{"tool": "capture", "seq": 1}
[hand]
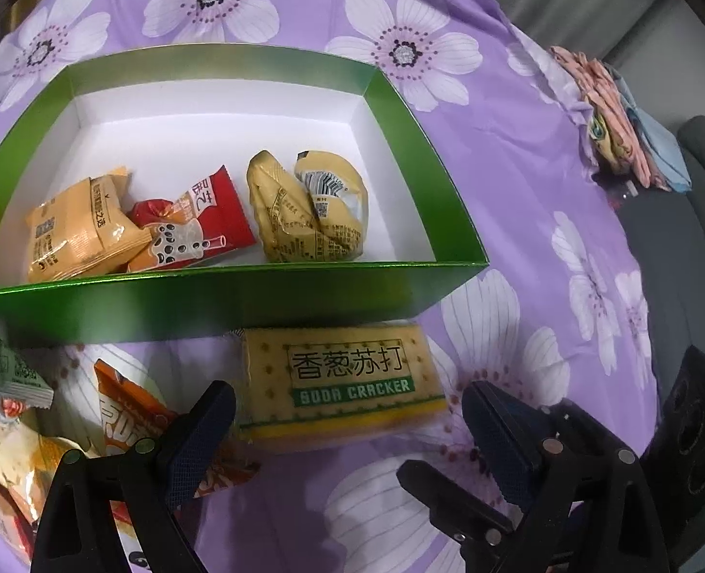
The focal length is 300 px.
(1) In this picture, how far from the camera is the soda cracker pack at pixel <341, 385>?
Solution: 12.8 cm
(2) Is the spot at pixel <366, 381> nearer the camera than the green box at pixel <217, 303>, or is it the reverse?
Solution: the green box at pixel <217, 303>
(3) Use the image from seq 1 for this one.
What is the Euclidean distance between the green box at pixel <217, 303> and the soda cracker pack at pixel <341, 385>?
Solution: 6.4 cm
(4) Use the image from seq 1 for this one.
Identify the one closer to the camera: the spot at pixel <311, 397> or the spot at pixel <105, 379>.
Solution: the spot at pixel <105, 379>
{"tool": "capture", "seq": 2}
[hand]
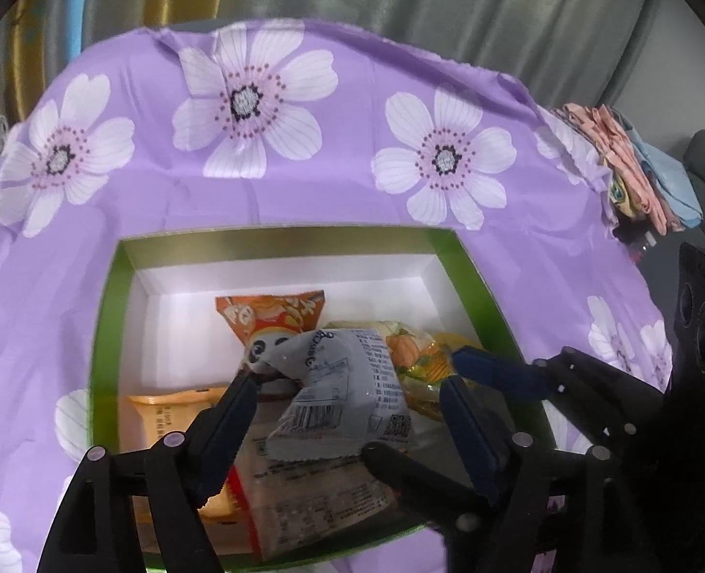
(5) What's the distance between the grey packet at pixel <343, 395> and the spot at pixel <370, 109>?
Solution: 36.6 cm
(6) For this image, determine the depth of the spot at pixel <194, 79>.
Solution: 24.4 cm
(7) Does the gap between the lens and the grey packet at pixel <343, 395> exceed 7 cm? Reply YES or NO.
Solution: YES
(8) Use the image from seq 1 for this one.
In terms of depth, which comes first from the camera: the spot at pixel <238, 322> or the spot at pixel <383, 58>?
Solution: the spot at pixel <238, 322>
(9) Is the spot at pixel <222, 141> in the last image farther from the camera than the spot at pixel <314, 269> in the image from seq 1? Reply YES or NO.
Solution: YES
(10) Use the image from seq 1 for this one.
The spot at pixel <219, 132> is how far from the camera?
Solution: 19.6 cm
